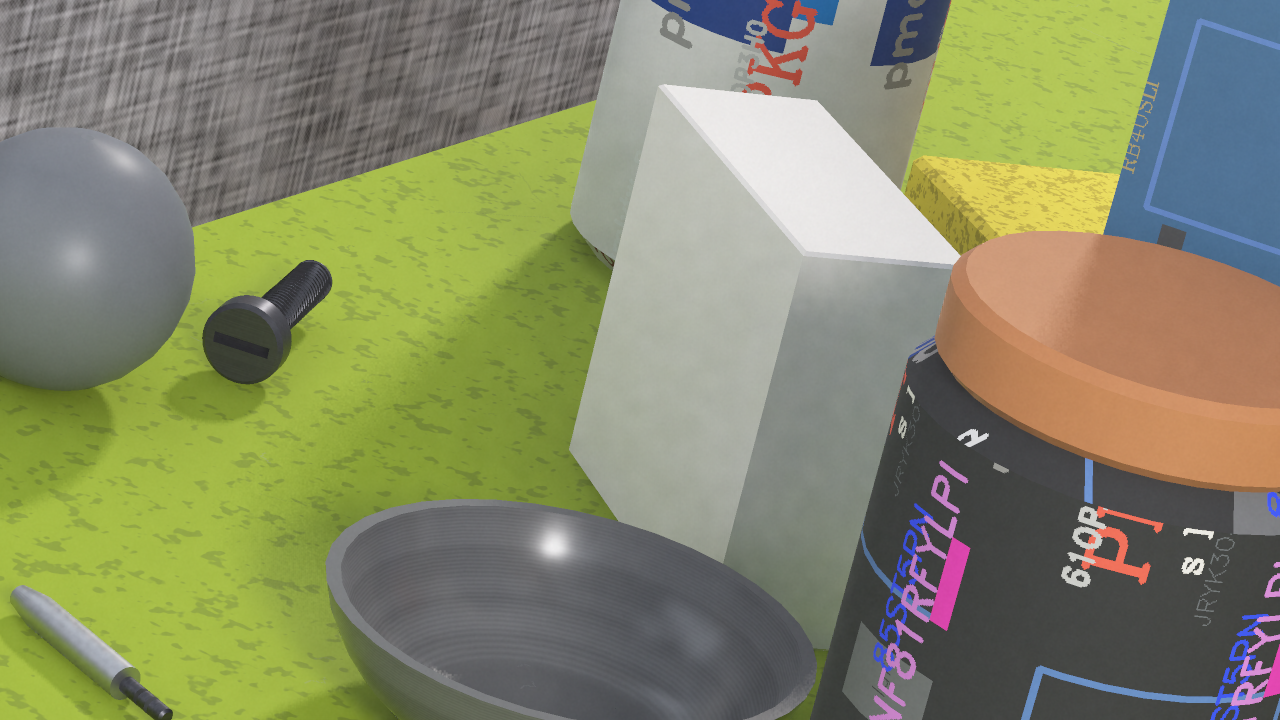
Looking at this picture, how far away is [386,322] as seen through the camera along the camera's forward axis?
1.11 metres

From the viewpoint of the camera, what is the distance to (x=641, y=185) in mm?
1039

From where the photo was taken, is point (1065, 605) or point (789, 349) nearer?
point (1065, 605)

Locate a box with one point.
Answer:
(757, 341)

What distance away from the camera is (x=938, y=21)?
3.794 feet

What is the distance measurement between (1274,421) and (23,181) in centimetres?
34.0

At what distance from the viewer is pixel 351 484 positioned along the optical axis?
1024 mm

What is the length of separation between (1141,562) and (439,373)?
1.163 feet

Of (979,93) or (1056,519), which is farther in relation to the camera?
(979,93)

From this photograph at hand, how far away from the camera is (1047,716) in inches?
30.45

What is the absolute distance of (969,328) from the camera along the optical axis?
775 mm

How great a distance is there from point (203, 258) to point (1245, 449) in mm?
416

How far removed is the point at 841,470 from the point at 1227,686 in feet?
0.71

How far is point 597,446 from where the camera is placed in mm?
1051

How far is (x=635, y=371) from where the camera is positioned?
3.392 feet

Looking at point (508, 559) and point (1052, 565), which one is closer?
point (1052, 565)

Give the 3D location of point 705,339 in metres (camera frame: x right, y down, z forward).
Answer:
(0.014, -0.004, 1.000)

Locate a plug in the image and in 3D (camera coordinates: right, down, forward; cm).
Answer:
(85, 650), at (-10.6, 5.5, 91.1)

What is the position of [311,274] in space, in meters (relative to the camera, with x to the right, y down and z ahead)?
(-0.075, -0.020, 1.091)
